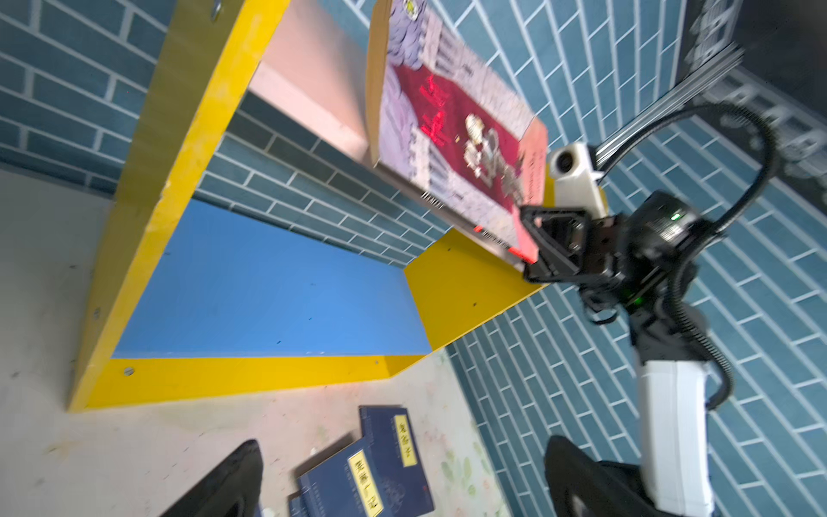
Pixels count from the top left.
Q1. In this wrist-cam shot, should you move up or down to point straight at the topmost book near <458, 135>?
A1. up

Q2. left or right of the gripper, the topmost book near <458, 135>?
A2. right

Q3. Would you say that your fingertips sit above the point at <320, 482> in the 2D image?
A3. yes

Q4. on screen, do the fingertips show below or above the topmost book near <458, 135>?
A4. below

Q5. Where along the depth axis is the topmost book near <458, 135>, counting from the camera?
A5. 20.8 cm

